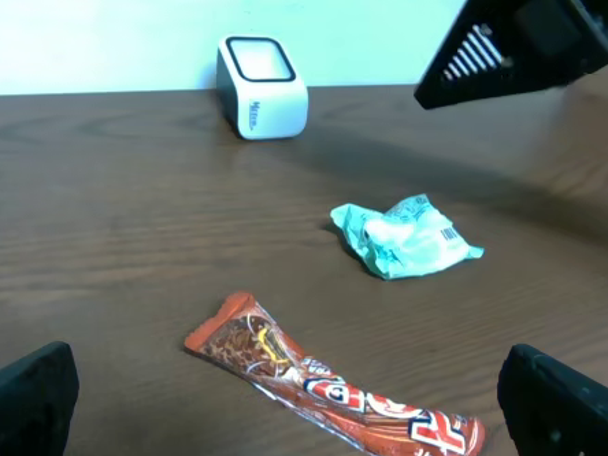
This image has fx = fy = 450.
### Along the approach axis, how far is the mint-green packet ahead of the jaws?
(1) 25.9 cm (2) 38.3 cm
1

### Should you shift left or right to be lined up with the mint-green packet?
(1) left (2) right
2

